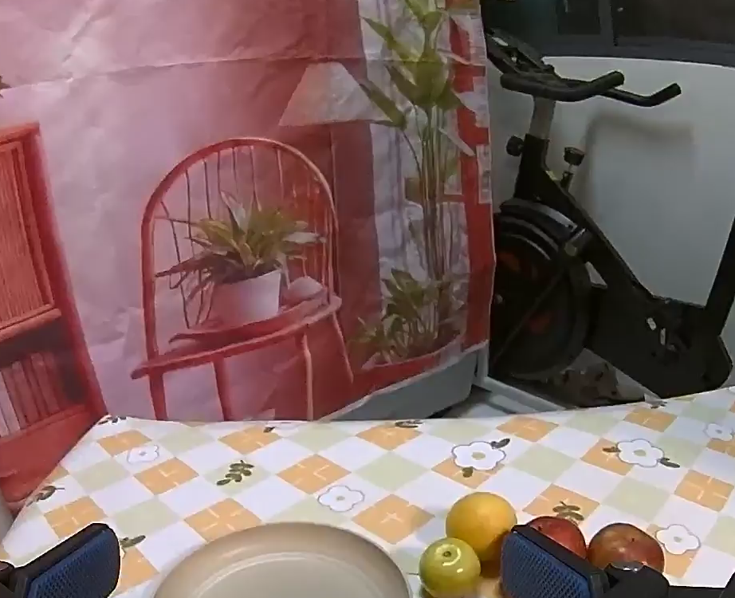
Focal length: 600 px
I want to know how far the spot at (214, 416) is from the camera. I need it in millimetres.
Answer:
1062mm
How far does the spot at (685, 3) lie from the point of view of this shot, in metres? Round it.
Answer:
1.36m
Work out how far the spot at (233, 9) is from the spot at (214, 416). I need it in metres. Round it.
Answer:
0.74m
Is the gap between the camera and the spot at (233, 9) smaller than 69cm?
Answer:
no
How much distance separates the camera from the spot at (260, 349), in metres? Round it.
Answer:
1.10m
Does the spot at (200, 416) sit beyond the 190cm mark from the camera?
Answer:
no
